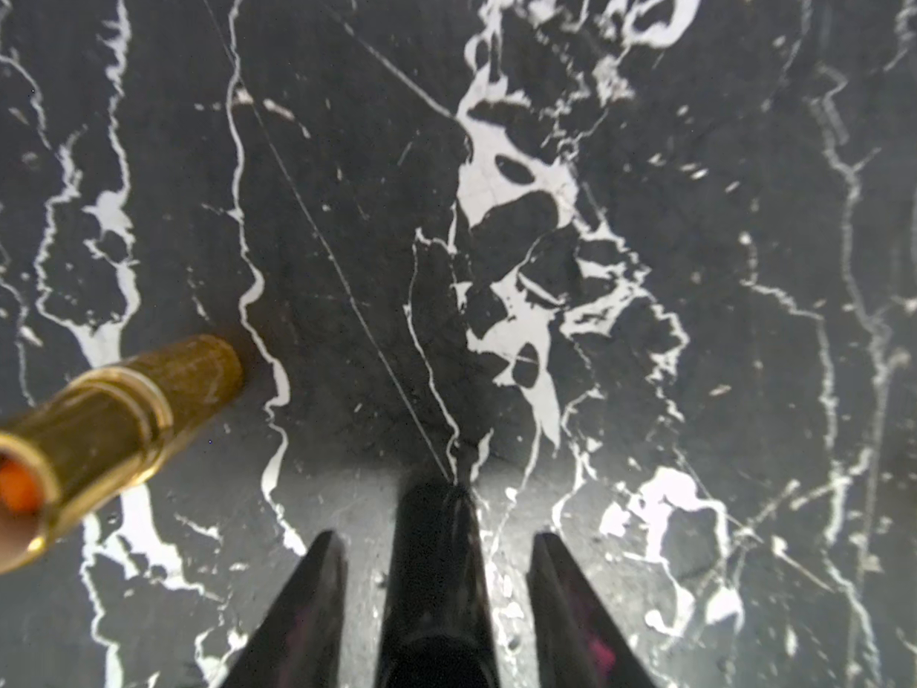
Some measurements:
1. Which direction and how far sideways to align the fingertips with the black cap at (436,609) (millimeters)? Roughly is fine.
Left by 1 millimetre.
